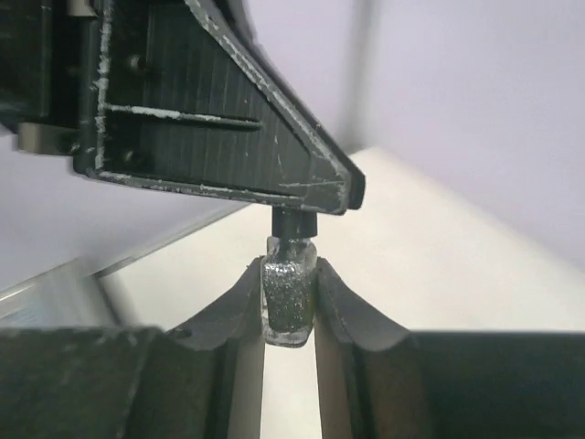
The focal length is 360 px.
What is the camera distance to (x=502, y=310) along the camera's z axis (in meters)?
0.593

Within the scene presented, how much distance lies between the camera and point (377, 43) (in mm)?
809

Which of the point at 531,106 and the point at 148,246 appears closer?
the point at 531,106

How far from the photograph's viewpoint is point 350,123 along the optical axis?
96.9 centimetres

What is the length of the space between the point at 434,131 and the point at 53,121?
31.81 inches

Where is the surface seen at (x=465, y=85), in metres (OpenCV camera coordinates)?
(0.336, -0.270, 0.691)

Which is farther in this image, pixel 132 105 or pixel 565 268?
pixel 565 268

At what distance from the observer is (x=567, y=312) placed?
58.9 cm

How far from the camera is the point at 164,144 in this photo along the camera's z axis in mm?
117

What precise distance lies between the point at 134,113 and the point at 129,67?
0.046 ft

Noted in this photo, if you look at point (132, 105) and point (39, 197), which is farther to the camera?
point (39, 197)

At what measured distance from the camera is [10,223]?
1.911 feet

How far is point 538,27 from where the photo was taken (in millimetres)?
557

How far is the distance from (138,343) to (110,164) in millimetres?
97

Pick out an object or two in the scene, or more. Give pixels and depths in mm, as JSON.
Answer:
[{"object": "glittery nail-polish bottle", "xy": [290, 309], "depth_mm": 119}]

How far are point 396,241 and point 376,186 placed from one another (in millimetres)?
171

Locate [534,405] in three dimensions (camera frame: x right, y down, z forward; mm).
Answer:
(21, 16, 31)

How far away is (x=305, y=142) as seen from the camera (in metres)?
0.107
